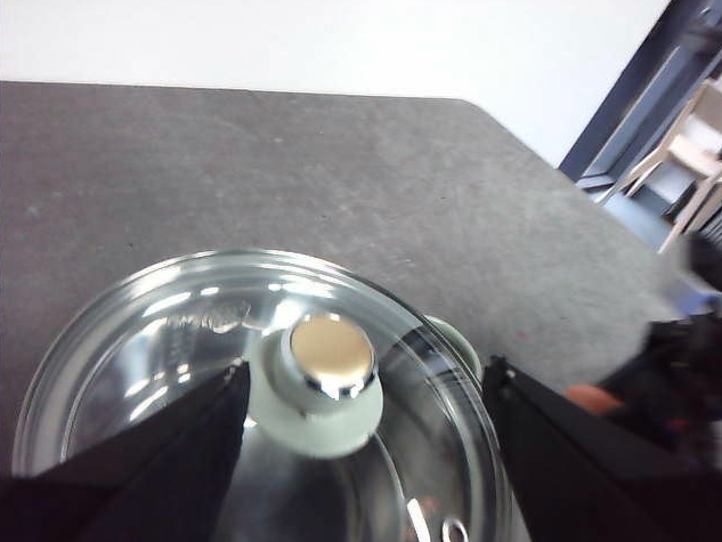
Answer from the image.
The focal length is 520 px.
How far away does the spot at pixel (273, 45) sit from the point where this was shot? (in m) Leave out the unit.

0.749

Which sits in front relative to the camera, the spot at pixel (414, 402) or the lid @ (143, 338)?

lid @ (143, 338)

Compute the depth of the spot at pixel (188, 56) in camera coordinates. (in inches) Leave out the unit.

27.3

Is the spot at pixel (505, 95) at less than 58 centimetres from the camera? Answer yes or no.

no

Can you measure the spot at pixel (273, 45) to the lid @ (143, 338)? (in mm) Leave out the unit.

579

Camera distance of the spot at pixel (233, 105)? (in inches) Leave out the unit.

28.8

